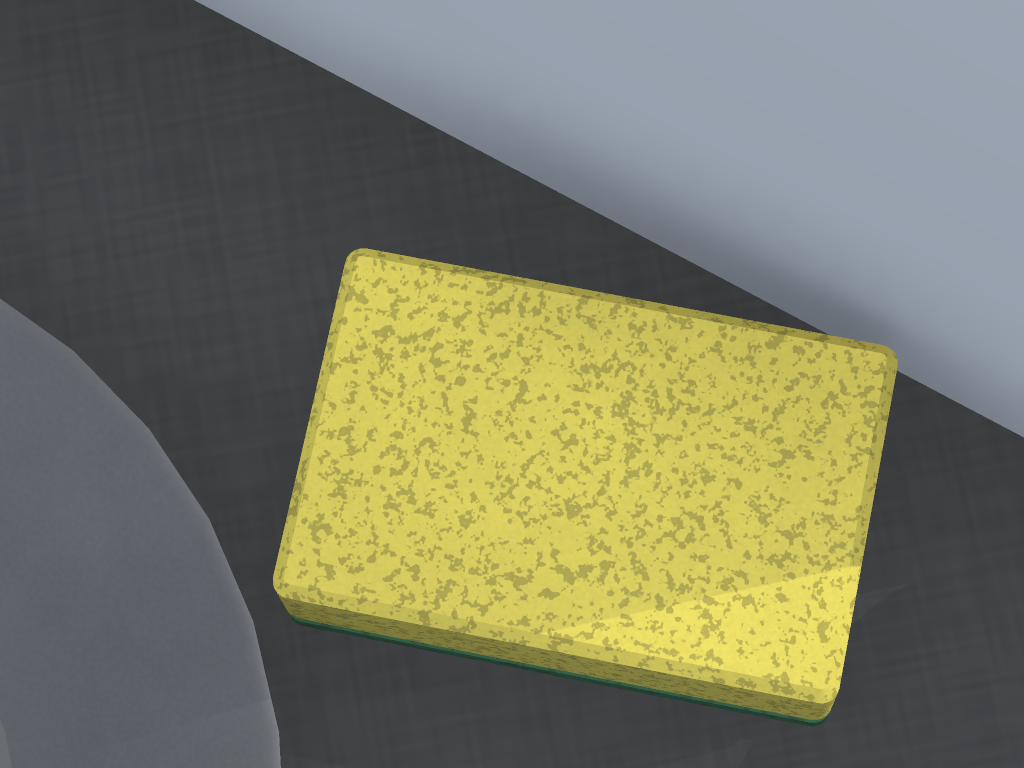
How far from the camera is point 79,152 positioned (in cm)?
54.8

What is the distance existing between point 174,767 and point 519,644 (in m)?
0.061

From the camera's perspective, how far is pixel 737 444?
0.502m

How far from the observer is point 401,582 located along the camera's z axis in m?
0.498

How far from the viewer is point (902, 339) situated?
515 mm

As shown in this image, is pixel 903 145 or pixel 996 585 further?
pixel 996 585

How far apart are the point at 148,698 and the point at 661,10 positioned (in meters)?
0.152

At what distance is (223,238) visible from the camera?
54.3cm

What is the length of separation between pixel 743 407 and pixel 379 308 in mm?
63

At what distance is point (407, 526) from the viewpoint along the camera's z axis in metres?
0.500

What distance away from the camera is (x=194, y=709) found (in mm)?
505

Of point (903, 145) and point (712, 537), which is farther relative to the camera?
point (712, 537)

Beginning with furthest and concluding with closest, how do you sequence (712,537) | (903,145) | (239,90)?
(239,90) → (712,537) → (903,145)

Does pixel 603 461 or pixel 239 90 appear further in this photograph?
pixel 239 90

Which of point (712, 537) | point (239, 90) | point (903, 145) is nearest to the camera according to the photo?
point (903, 145)

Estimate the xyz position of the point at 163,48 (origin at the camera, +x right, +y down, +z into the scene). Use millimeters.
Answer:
(-63, -61, 553)

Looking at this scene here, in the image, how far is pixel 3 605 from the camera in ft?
1.705

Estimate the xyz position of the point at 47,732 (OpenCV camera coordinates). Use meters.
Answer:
(-0.078, 0.059, 0.515)

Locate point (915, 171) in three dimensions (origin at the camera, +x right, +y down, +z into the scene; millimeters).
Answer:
(58, -31, 439)

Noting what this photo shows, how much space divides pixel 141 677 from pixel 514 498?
0.070 m

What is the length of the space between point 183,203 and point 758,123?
0.429 ft

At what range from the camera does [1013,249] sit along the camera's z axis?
44.7cm

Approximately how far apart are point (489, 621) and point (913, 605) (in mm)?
77
